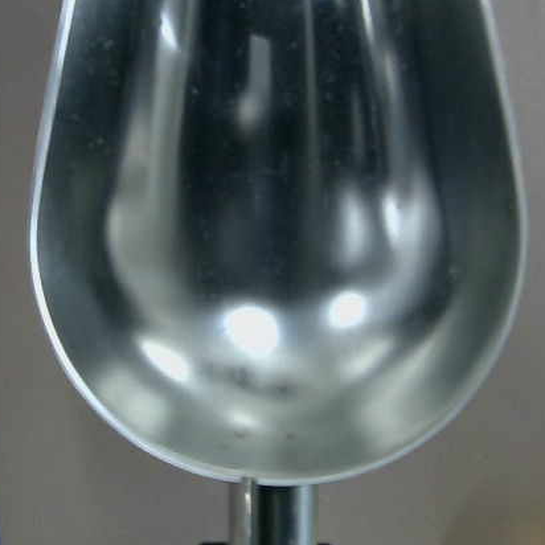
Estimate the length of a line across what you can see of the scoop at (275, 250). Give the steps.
Physical span ~ 12.9 cm
Endpoints: (31, 250), (523, 250)
Span in pixels = 523 - 31 = 492 px
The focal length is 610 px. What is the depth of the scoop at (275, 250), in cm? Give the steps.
Depth = focal length * physical span / span in pixels = 610 * 12.9 / 492 = 16.0 cm
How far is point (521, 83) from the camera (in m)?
0.26
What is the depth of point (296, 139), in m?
0.15
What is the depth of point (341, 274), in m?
0.15
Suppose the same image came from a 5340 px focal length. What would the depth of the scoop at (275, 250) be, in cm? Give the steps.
Depth = focal length * physical span / span in pixels = 5340 * 12.9 / 492 = 140.0 cm
